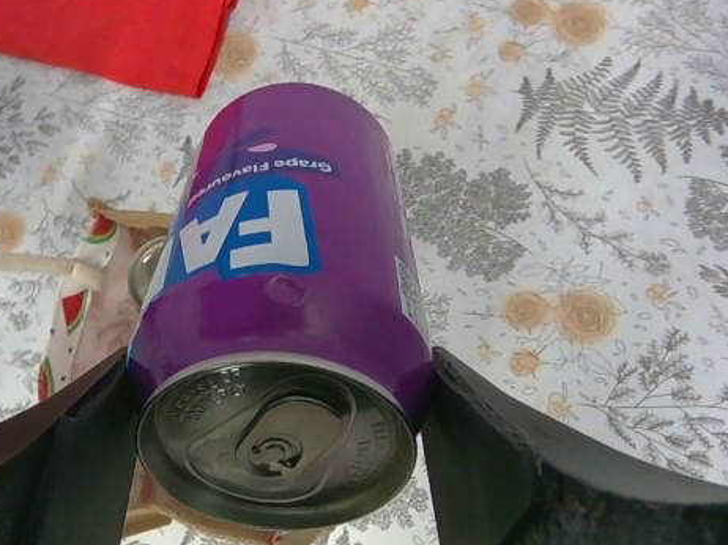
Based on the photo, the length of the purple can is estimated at 115 millimetres.
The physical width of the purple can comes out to 59 millimetres.
